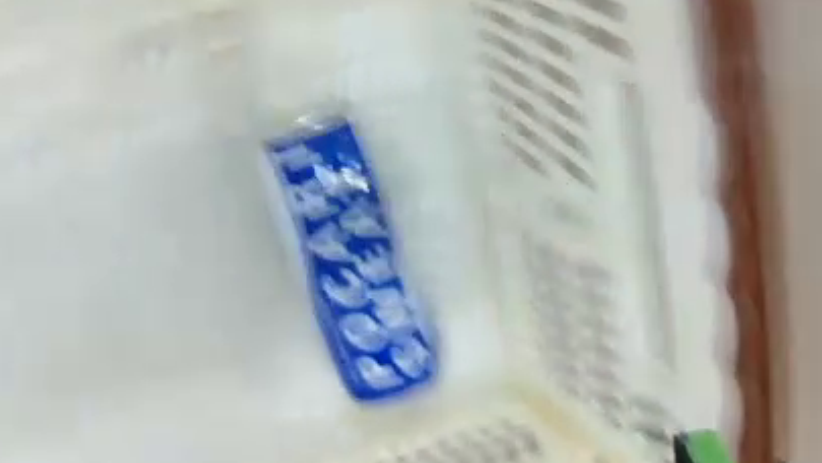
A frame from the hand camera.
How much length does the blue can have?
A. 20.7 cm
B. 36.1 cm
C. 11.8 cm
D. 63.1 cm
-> C.
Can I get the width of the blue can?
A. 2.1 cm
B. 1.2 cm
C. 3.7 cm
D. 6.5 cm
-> C.
